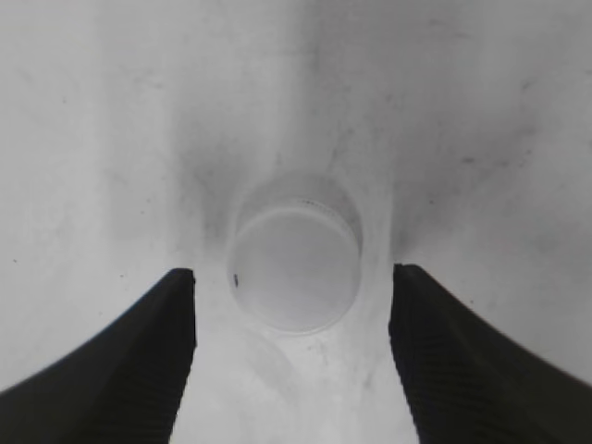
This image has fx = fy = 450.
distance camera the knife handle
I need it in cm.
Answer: not in this picture
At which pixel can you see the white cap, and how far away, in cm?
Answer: (293, 269), 13.9 cm
